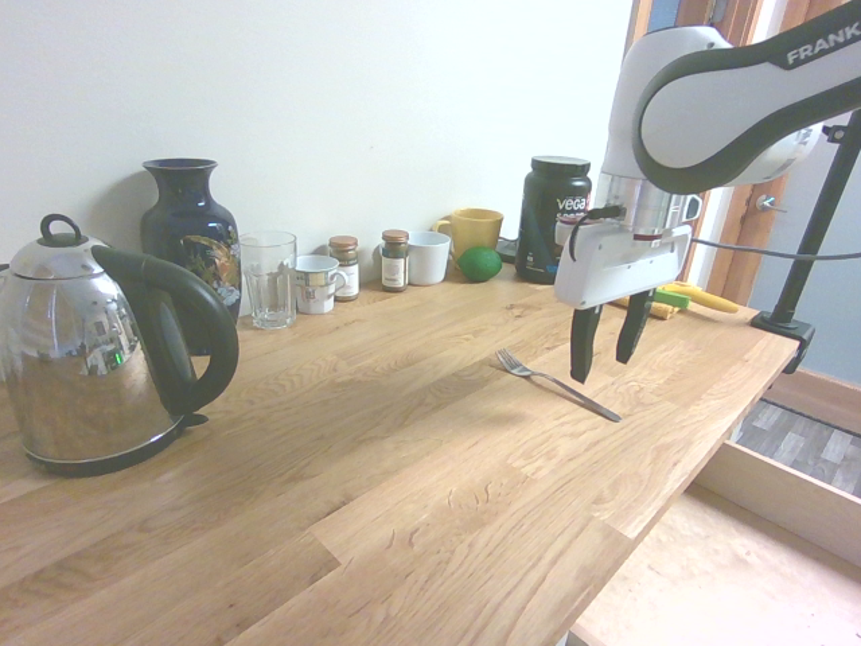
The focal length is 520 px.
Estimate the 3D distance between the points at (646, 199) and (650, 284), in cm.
12.1
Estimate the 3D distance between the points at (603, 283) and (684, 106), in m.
0.193
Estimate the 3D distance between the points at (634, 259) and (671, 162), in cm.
17.1
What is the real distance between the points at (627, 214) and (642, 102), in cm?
13.2
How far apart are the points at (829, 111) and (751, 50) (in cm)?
6.5
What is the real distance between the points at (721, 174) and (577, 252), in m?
0.149
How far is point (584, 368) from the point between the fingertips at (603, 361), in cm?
4.9
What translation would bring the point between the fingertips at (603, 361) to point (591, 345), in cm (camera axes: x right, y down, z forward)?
-3.0, -2.1, -5.2
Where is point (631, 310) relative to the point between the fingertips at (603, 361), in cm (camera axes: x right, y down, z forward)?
3.5, -6.1, 0.3
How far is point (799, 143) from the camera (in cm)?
42.1
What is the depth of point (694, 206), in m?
0.563
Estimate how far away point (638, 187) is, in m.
0.508
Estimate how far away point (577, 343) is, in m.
0.583
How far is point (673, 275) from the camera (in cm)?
61.8
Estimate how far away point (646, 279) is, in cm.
58.2
